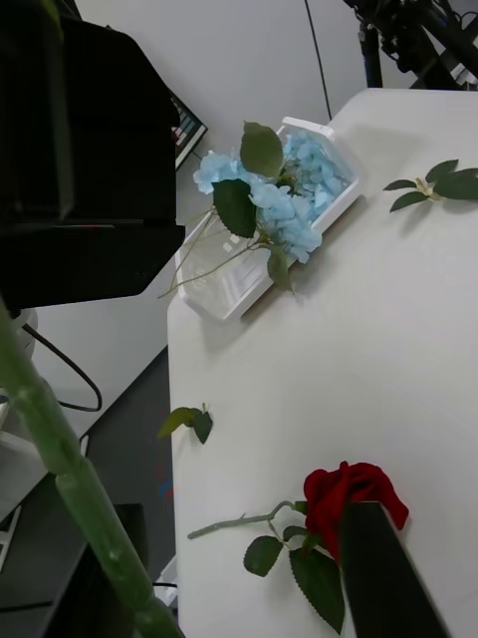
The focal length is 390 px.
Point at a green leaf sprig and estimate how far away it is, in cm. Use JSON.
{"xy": [203, 424], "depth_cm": 63.1}
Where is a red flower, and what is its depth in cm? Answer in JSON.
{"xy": [326, 496], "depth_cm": 33.0}
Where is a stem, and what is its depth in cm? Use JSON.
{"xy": [269, 516], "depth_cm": 42.6}
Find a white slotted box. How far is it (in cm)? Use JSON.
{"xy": [226, 293], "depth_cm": 81.7}
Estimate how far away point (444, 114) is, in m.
0.602
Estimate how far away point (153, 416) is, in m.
2.623
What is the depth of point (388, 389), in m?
0.415
